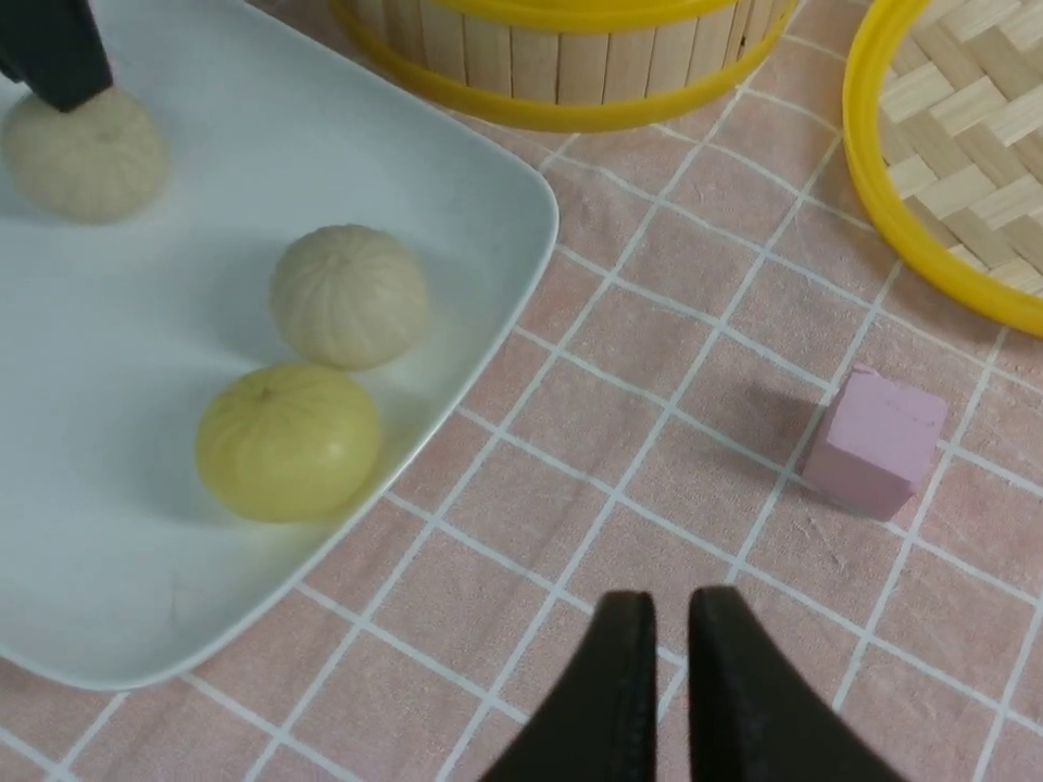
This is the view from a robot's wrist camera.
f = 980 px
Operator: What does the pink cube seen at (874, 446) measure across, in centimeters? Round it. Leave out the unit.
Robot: 4
